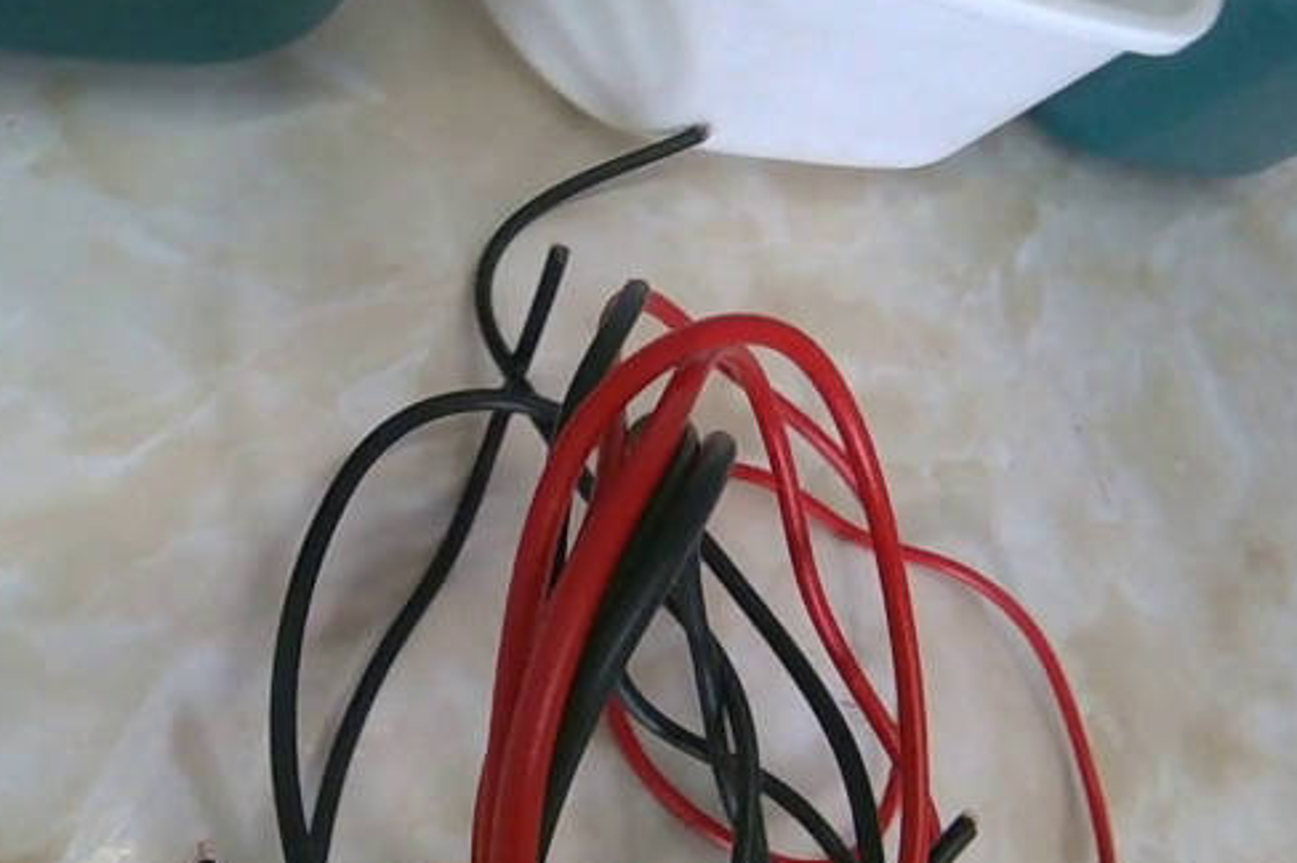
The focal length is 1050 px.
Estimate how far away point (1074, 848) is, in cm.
21.4
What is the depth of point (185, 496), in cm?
14.8
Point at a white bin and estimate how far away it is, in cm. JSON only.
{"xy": [848, 33], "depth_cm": 17.2}
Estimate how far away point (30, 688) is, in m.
0.131
